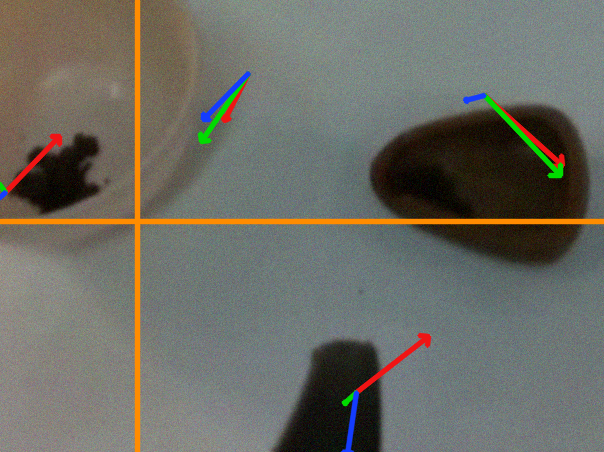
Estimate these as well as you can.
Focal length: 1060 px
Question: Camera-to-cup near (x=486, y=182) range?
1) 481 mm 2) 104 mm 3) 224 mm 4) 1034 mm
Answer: 1

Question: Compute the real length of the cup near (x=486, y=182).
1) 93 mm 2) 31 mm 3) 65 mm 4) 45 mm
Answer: 1

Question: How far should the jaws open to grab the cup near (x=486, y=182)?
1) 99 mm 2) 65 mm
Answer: 2

